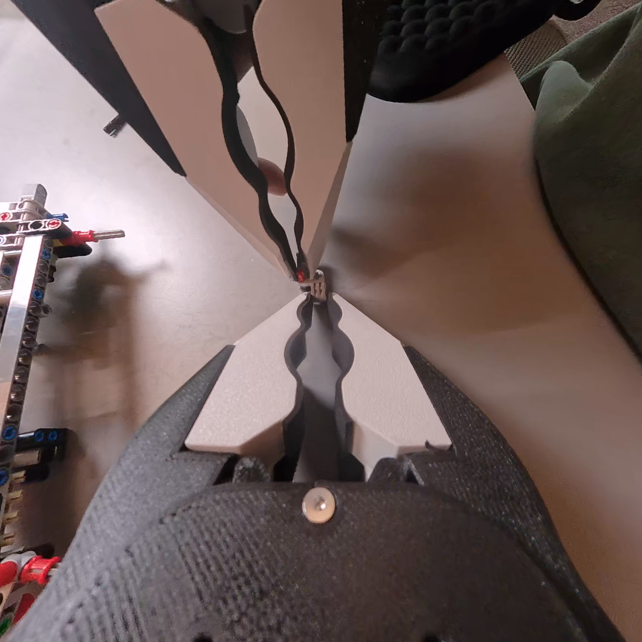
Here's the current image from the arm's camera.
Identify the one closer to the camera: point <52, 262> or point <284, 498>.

point <284, 498>

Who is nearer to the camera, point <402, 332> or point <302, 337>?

point <302, 337>

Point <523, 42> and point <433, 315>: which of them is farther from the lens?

point <523, 42>

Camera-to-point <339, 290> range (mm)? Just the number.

158

